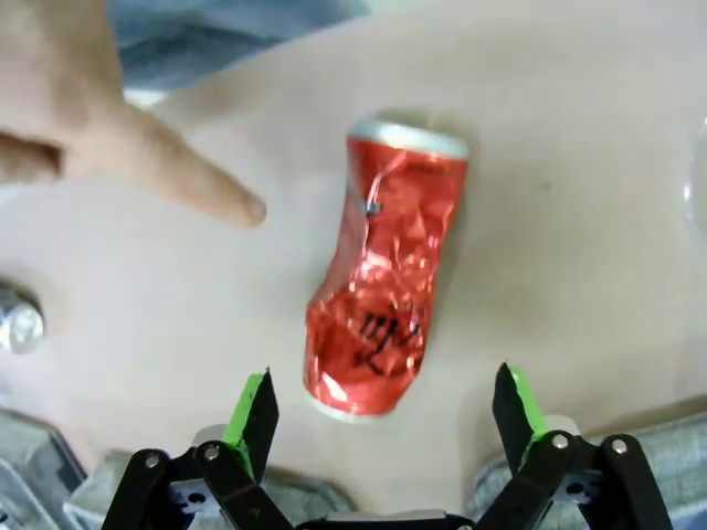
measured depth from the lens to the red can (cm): 15.6
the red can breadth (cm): 4.3
